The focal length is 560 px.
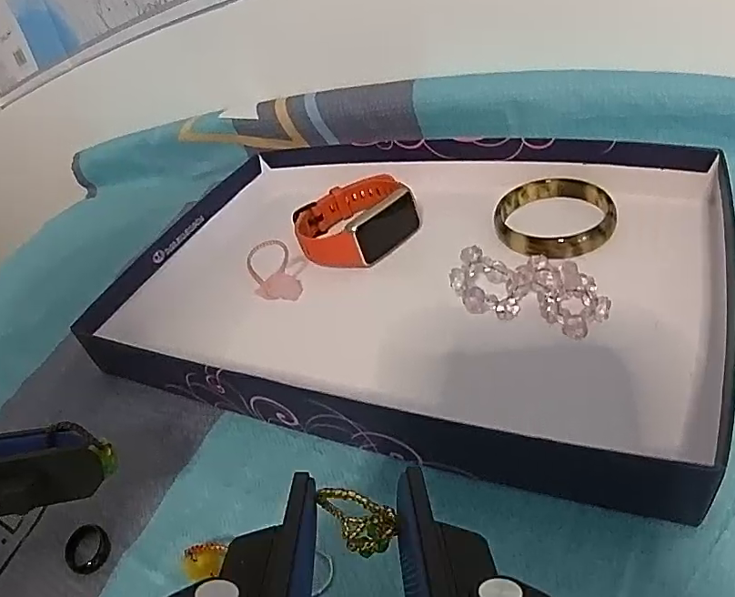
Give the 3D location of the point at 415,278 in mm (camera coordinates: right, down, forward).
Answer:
(22, -9, 262)

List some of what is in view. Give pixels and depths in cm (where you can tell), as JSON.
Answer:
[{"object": "black ring", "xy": [85, 548]}, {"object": "green bead", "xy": [360, 525], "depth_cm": 12.3}]

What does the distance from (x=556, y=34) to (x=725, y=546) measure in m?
0.308

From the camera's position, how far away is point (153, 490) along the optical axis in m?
0.207

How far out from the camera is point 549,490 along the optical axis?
0.157 metres

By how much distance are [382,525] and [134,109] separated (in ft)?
1.780

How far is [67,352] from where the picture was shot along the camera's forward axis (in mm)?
313

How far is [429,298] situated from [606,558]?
0.140 meters

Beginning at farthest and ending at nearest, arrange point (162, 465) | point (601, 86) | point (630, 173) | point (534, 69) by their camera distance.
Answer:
1. point (534, 69)
2. point (601, 86)
3. point (630, 173)
4. point (162, 465)

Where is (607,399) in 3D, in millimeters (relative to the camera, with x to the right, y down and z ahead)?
(84, 34, 180)

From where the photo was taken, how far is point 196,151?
1.615 feet

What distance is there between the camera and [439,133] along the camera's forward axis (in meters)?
0.376

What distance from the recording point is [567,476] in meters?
0.147

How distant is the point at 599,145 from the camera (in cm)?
26.3

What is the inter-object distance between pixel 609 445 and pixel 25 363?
0.342 meters

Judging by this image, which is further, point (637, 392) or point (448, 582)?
point (637, 392)

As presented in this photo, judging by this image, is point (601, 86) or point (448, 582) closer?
point (448, 582)

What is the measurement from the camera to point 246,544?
0.090 meters
